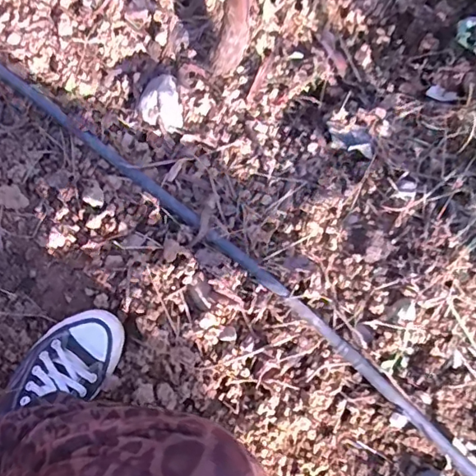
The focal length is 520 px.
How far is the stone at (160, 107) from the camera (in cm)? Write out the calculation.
Edge pixels: (168, 74), (168, 132)
True size ≈ 7.7 cm
Apparent size = 132 − 74 = 58 px
Distance = focal length × true size ÷ apparent size = 520 × 7.7 ÷ 58 = 69.0 cm
